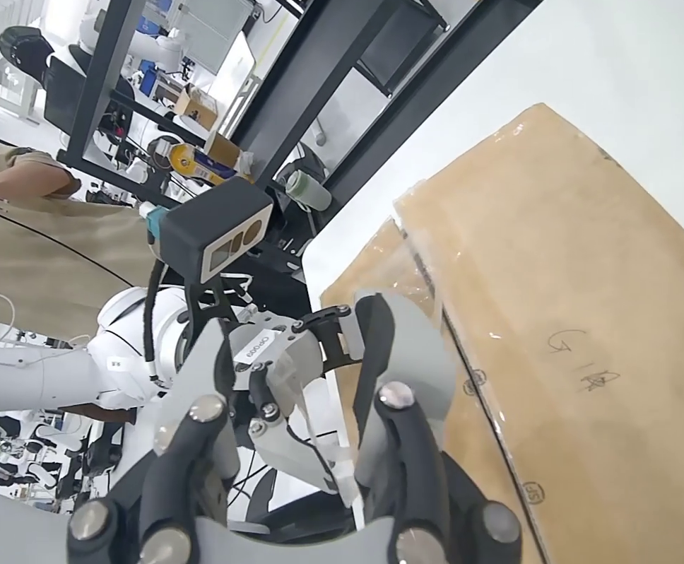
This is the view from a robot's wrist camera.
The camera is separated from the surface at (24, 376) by 0.371 m.
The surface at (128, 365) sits 0.265 m from the camera.
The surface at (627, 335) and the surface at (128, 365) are 0.332 m apart.
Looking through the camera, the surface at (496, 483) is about 0.175 m away.
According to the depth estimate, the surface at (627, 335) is 0.165 m from the camera.
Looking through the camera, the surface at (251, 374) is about 0.195 m away.
